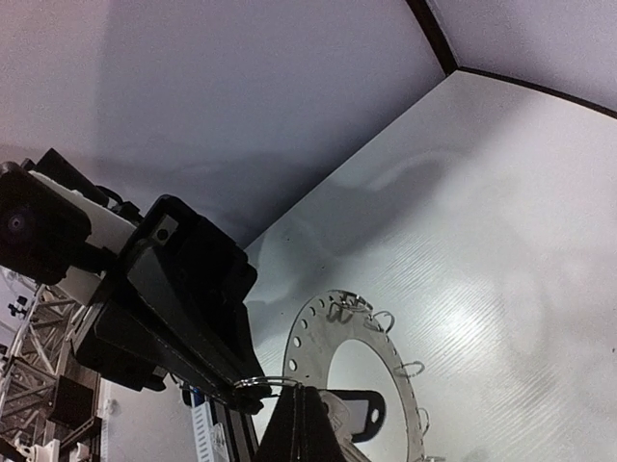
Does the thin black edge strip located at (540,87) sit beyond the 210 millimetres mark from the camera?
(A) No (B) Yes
(B)
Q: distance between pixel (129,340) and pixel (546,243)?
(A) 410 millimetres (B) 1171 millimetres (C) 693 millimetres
(A)
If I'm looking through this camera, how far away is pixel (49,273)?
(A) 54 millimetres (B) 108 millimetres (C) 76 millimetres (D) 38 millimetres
(B)
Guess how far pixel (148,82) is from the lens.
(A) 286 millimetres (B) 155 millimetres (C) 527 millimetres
(C)
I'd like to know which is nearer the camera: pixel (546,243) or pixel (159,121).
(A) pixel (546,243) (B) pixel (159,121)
(A)
